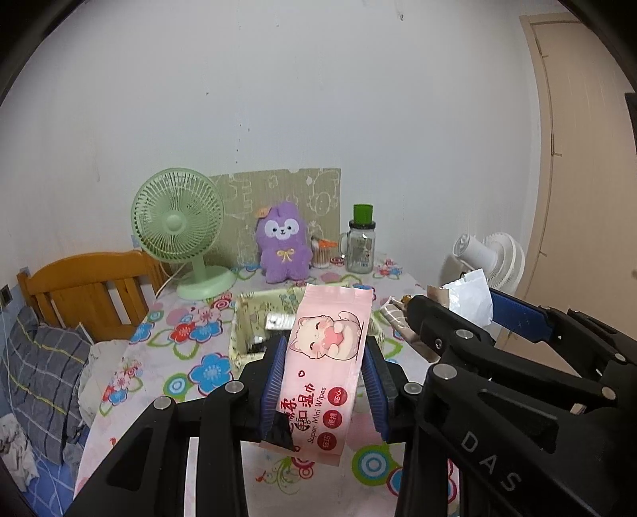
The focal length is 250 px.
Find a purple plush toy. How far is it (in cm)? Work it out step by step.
Location: (282, 242)
Edge pixels: (258, 247), (307, 238)
Apparent size = √((307 - 258)² + (247 - 238)²) = 50 px
Real size ≈ 13.1 cm
Distance from the camera = focal length × real size / apparent size = 250 × 13.1 / 50 = 65.5 cm
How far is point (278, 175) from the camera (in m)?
0.650
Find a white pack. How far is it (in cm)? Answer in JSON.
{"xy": [471, 298], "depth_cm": 11.8}
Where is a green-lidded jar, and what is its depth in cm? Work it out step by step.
Location: (360, 242)
Edge pixels: (355, 273), (359, 203)
Apparent size = √((359 - 355)² + (273 - 203)²) = 70 px
Real size ≈ 19.2 cm
Distance from the camera = focal length × real size / apparent size = 250 × 19.2 / 70 = 68.6 cm
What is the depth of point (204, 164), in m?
0.584
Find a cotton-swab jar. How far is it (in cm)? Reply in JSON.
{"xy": [322, 254], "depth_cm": 69.2}
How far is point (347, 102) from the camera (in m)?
0.584
